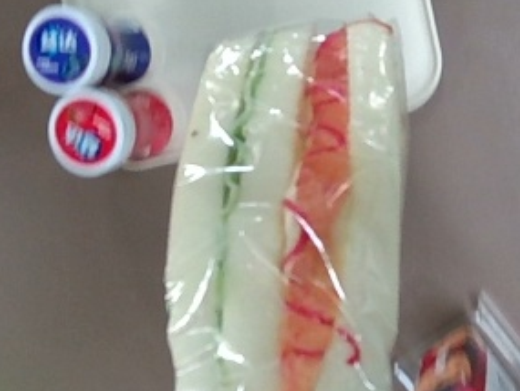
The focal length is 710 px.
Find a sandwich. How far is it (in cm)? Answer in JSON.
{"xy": [283, 295], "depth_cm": 12.8}
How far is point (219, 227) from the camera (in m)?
0.131
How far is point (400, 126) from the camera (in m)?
0.140
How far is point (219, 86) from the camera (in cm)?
14.1
